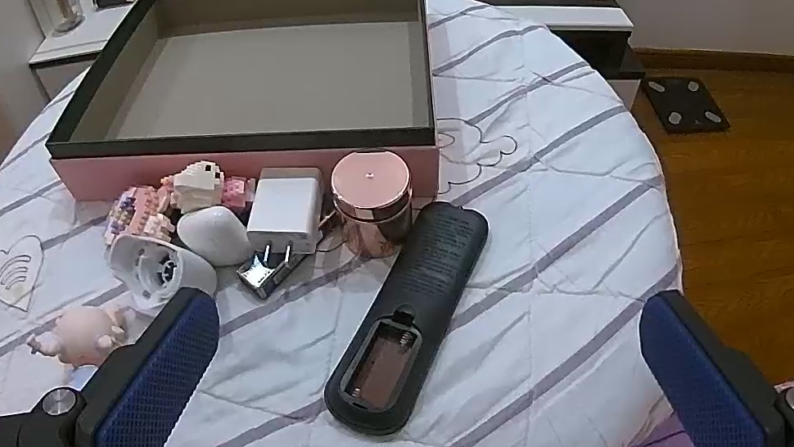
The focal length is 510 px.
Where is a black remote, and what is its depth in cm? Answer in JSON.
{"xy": [412, 316], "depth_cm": 24.8}
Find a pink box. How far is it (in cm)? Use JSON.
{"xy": [272, 155], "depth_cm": 28.7}
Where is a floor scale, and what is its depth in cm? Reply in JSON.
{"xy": [686, 103], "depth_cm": 141.5}
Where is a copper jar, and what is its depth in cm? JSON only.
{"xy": [371, 201], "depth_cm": 25.9}
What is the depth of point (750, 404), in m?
0.062
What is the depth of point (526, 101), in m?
0.380
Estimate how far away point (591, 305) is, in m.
0.261
